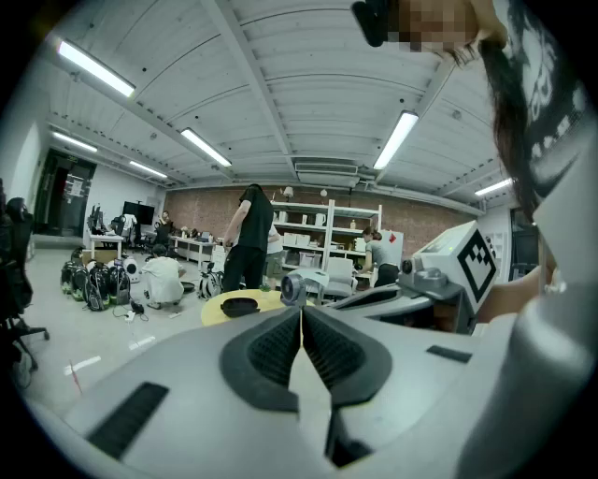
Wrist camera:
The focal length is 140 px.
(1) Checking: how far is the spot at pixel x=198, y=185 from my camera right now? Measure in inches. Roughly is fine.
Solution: 151 in
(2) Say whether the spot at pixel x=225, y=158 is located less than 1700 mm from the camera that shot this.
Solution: No
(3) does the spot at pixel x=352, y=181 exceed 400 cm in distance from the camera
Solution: No
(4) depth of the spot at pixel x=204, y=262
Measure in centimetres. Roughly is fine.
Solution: 314 cm
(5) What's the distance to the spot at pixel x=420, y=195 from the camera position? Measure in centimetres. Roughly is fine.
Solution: 256 cm
